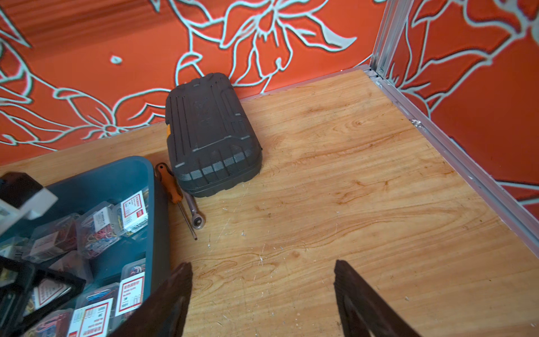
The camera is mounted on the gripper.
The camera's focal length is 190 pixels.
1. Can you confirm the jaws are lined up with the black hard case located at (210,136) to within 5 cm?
No.
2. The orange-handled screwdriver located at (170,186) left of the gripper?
Yes.
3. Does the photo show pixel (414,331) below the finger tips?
Yes.
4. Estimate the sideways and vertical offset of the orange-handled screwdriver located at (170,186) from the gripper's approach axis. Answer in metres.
Left: 0.164 m, down: 0.090 m.
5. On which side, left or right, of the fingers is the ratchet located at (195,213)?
Left.
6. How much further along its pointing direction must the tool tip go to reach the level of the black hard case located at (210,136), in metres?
0.228 m.
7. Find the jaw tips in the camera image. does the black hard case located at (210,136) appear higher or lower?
Higher.
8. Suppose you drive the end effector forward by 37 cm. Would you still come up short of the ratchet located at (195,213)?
No.
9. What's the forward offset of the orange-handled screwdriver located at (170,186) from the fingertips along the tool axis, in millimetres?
213 mm.
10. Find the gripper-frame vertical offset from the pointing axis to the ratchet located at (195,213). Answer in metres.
Down: 0.113 m.
